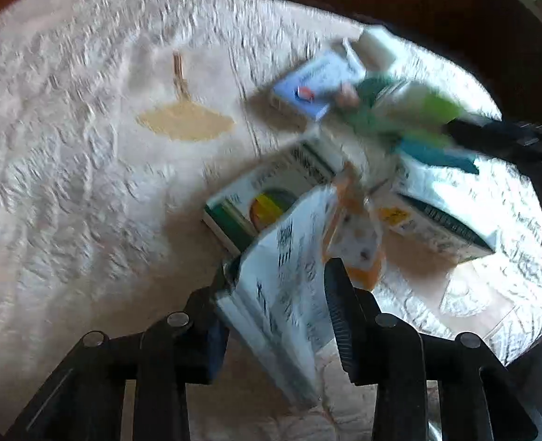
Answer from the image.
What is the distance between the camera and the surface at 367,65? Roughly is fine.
Approximately 29cm.
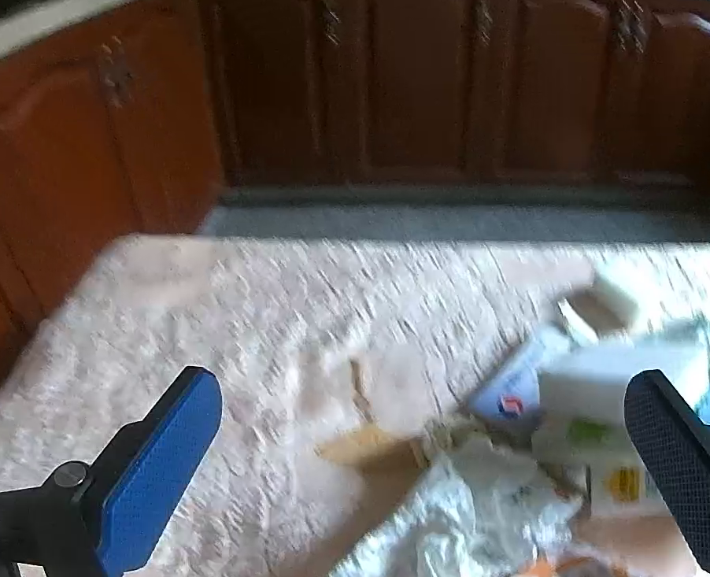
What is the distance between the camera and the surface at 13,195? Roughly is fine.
Approximately 60cm.
